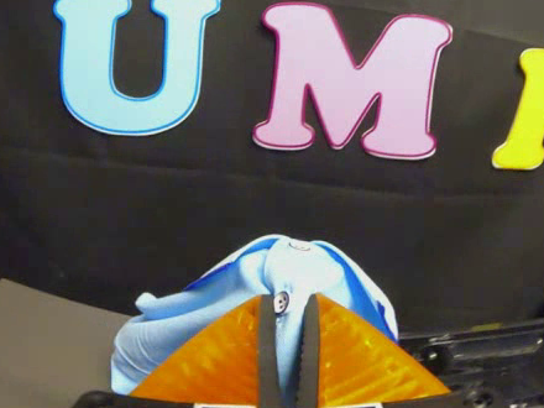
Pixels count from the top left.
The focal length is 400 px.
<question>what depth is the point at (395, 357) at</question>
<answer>Approximately 10.2 cm.</answer>
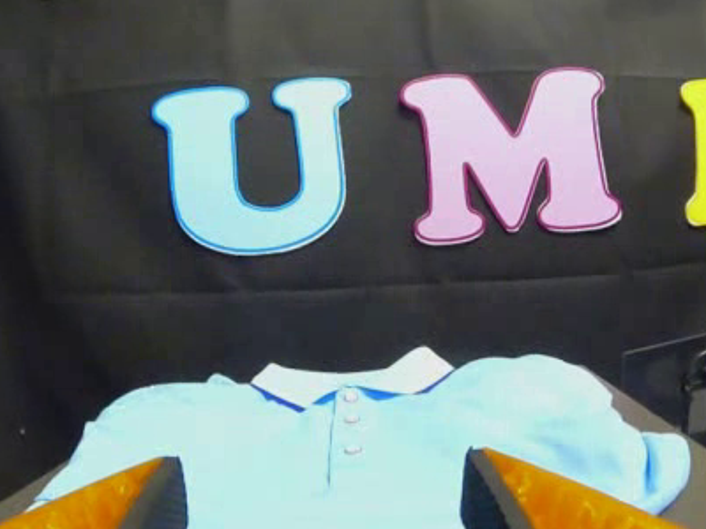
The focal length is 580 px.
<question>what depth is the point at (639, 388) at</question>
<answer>Approximately 50.8 cm.</answer>
